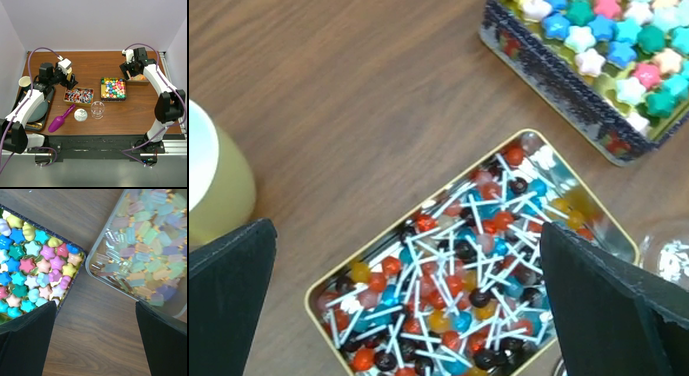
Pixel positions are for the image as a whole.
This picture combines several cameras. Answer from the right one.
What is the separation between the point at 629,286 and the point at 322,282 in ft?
0.748

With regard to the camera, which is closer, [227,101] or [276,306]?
[276,306]

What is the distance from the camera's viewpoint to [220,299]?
0.357ft

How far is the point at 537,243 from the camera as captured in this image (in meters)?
0.331

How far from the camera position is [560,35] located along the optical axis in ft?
1.226

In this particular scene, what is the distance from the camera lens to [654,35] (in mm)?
371

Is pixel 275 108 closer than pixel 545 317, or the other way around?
pixel 545 317

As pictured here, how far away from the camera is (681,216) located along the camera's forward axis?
0.358 meters

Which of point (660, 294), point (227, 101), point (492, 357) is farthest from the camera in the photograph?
point (227, 101)

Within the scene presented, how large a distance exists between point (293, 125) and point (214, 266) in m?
0.270

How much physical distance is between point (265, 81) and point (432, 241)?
189 mm

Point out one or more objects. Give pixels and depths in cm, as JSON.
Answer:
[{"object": "lollipops", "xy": [448, 294], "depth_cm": 31.3}]

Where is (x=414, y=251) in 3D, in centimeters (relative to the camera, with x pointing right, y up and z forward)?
(-1.7, -4.3, 31.7)

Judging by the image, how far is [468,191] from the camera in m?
0.336

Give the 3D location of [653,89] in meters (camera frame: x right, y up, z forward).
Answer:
(0.176, 0.081, 0.373)

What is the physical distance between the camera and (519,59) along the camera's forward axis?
1.175 ft

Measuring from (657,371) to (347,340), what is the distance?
0.848 feet

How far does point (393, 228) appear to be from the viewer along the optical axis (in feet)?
0.999
